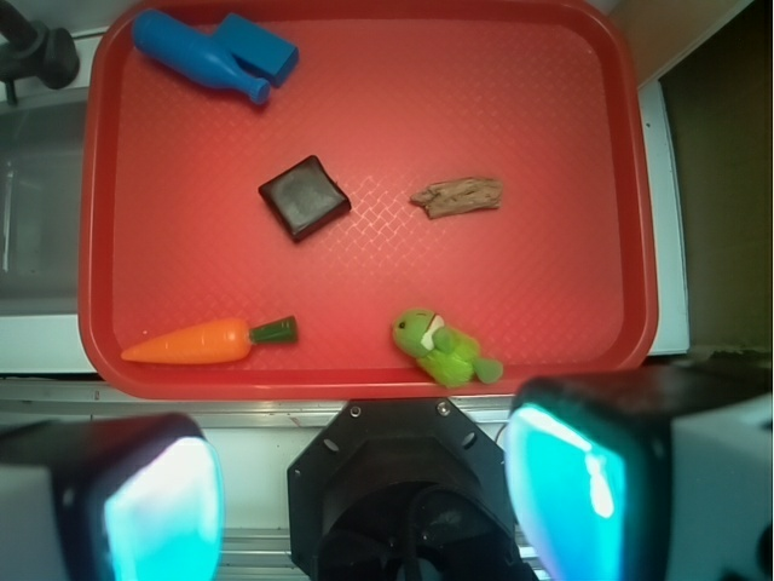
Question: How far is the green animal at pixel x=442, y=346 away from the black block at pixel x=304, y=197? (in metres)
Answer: 0.134

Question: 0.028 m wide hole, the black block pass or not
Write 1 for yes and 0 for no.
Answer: 0

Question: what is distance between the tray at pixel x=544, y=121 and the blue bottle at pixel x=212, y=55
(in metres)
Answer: 0.251

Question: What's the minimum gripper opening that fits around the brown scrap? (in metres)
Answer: 0.024

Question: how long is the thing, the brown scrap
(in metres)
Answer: 0.065

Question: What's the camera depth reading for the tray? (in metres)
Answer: 0.302

